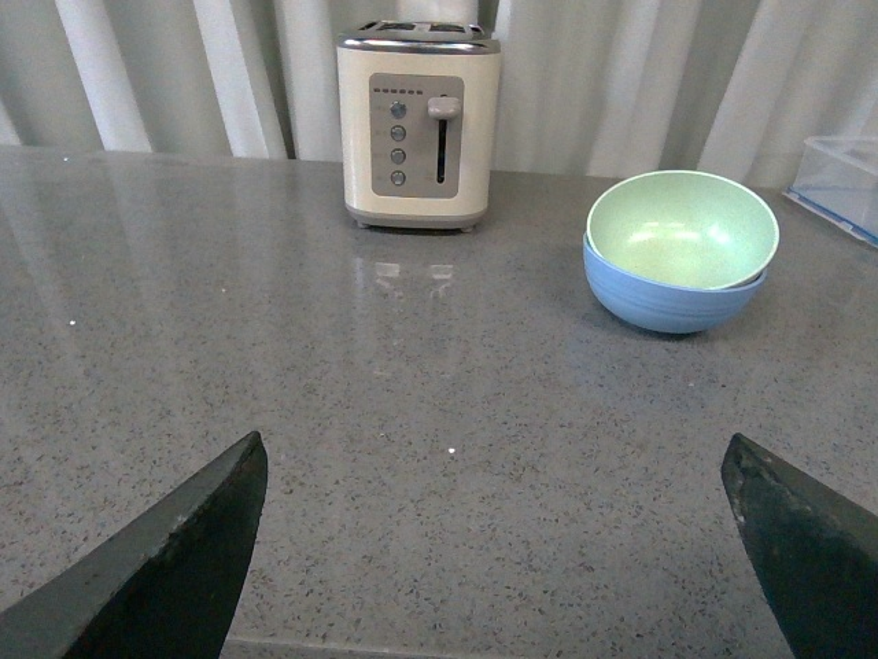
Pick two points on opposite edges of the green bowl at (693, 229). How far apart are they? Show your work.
Actual size ≈ 13.0 cm
Opposite edges: (590, 213), (777, 242)
Apparent size = √((777 − 590)² + (242 − 213)²) = 189 px
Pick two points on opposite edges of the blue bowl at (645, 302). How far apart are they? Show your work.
Actual size ≈ 11.0 cm
Opposite edges: (585, 277), (743, 307)
Apparent size = √((743 − 585)² + (307 − 277)²) = 161 px
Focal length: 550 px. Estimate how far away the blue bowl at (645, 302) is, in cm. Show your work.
Depth = focal length × actual size ÷ apparent size = 550 × 11.0 ÷ 161 = 37.6 cm
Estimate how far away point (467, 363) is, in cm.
37.7
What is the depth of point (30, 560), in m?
0.24
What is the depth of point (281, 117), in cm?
78.3
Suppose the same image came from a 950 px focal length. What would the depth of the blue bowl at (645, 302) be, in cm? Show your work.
Depth = focal length × actual size ÷ apparent size = 950 × 11.0 ÷ 161 = 64.9 cm
